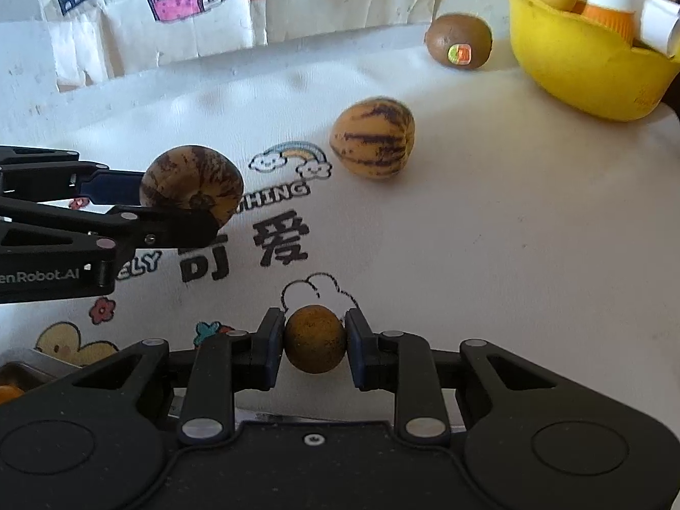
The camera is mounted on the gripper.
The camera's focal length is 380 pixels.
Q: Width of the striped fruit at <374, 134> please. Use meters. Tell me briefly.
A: 0.049 m, roughly.
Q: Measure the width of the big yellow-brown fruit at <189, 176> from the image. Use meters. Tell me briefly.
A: 0.031 m wide.
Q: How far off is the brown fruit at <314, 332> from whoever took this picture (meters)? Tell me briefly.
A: The camera is 0.126 m from the brown fruit at <314, 332>.
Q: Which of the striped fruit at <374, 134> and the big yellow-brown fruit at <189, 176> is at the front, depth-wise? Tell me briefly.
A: The big yellow-brown fruit is the nearer one.
